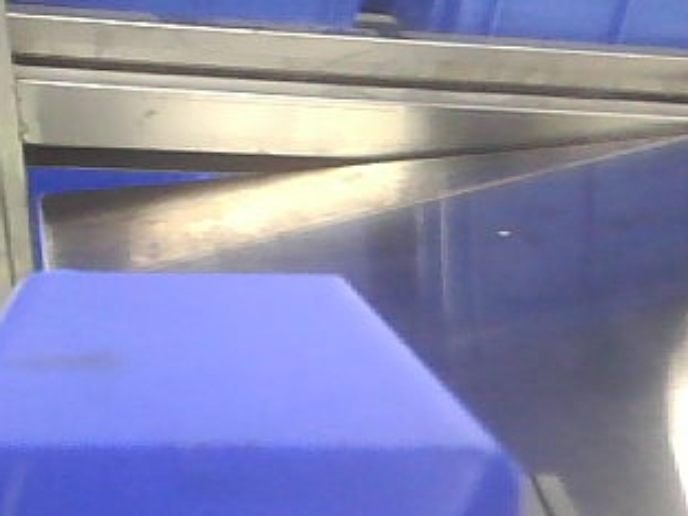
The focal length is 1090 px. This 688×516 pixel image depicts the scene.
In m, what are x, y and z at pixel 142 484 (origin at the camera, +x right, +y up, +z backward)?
(-0.013, -0.015, -0.070)

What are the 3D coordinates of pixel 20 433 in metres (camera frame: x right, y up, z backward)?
(-0.022, -0.012, -0.073)

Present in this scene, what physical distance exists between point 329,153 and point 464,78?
10.9 cm

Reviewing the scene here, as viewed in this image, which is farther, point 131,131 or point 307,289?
point 131,131

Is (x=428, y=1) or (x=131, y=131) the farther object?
(x=428, y=1)

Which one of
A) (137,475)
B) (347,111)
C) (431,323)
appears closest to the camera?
(137,475)

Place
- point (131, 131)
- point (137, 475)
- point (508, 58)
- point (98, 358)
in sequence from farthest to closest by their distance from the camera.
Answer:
point (508, 58)
point (131, 131)
point (98, 358)
point (137, 475)

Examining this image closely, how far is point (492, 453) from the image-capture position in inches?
2.98

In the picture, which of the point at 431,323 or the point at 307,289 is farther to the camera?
the point at 431,323

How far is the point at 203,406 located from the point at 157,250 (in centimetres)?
49.8

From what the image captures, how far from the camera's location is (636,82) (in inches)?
30.68

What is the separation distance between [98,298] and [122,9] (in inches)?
22.54

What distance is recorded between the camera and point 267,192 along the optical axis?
0.65 m

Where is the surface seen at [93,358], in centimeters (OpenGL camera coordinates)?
(-2.1, -0.9, -9.1)

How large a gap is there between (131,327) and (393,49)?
62.3cm

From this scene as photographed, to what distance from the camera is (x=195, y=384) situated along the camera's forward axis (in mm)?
87

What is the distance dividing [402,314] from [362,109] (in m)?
0.19

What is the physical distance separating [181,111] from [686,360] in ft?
0.99

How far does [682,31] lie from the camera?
80.5cm

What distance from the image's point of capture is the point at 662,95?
0.79 metres

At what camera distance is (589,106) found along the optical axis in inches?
29.68

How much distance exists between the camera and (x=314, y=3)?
76.2 cm

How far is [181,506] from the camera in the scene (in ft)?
0.23
